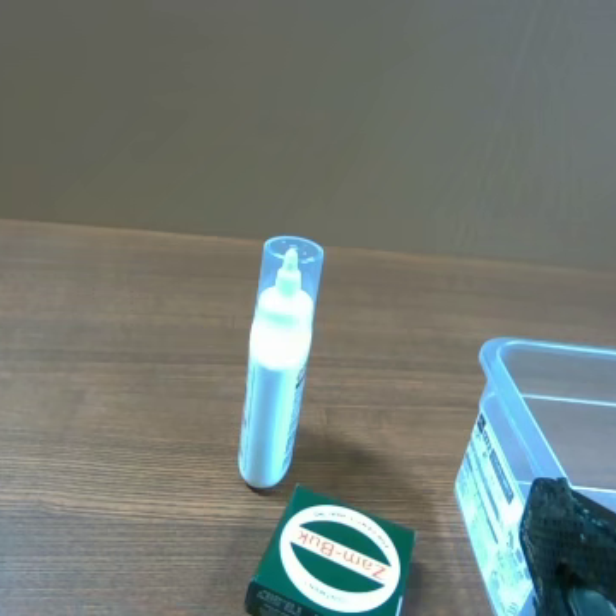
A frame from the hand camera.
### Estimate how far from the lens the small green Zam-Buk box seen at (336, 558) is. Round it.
around 26 centimetres

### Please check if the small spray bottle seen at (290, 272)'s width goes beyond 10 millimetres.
yes

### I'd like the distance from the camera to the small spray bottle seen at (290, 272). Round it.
around 27 centimetres

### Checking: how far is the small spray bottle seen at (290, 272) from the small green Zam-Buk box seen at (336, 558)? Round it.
around 14 centimetres

